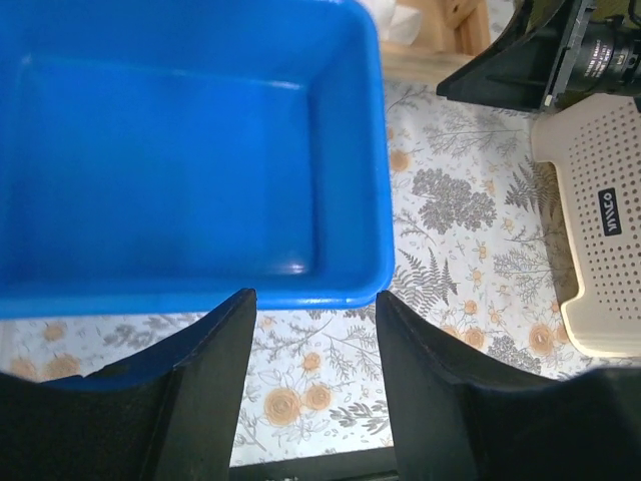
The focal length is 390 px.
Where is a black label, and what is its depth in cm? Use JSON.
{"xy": [611, 219], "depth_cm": 46.8}
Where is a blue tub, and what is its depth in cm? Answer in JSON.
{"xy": [194, 152], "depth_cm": 44.0}
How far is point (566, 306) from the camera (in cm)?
53.8
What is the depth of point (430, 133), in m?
0.534
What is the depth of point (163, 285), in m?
0.369
